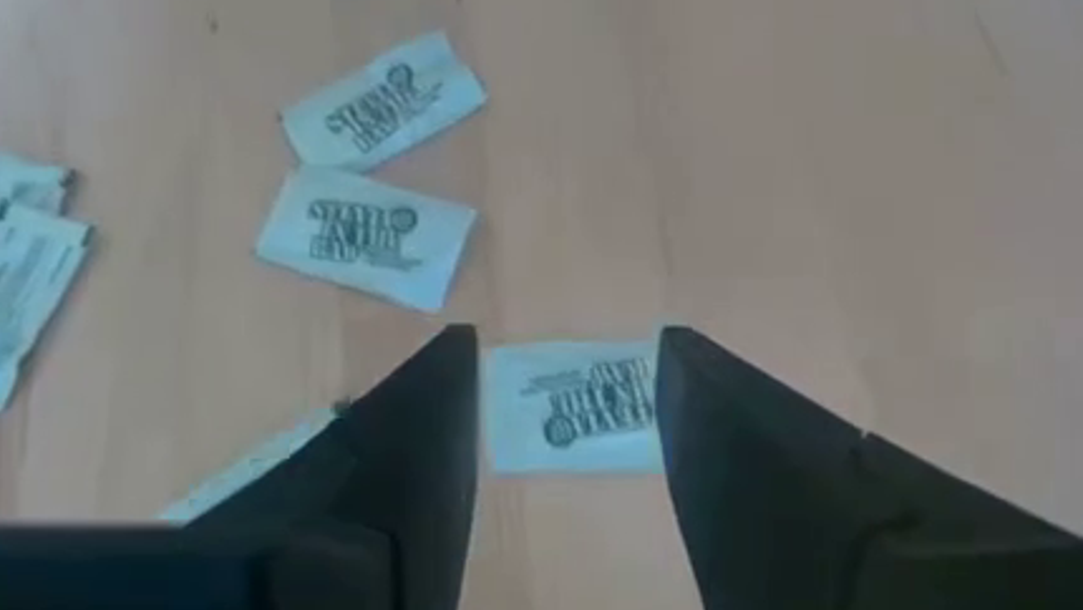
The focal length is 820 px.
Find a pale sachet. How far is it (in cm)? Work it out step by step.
Location: (381, 109)
Edges: (300, 155), (461, 66)
Span in pixels = √((461 - 300)² + (155 - 66)²) = 184 px
Real span ≈ 6.0 cm
Distance from the camera = focal length · real span / span in pixels = 820 · 6.0 / 184 = 26.7 cm
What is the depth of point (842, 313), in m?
0.227
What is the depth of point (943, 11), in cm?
26.3
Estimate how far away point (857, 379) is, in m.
0.220
